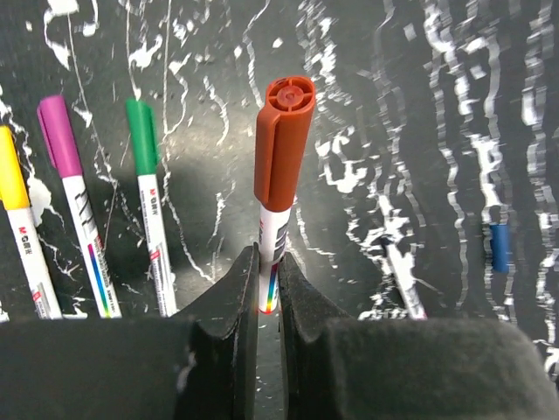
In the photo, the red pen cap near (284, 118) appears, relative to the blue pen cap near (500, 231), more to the left.
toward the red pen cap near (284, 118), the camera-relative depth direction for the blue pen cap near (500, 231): closer
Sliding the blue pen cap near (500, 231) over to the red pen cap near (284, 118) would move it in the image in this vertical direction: up.
